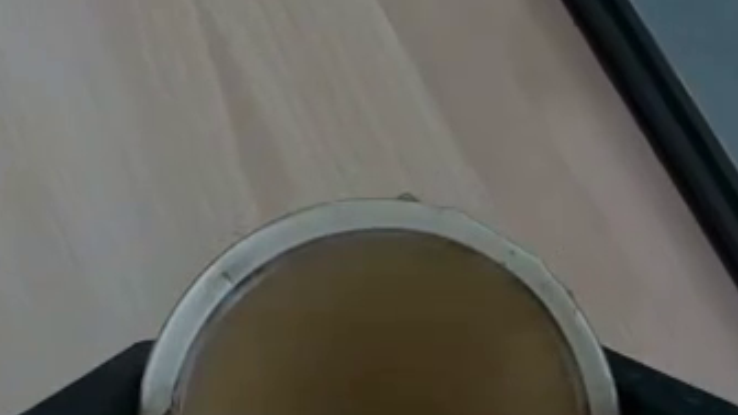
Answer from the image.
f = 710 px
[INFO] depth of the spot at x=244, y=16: 9.1 inches
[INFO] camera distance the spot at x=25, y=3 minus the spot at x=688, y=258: -5.4 inches
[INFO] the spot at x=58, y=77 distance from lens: 8.8 inches
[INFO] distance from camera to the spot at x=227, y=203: 8.5 inches
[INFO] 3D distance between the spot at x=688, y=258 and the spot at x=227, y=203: 9.9 inches
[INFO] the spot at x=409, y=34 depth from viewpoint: 15.3 inches
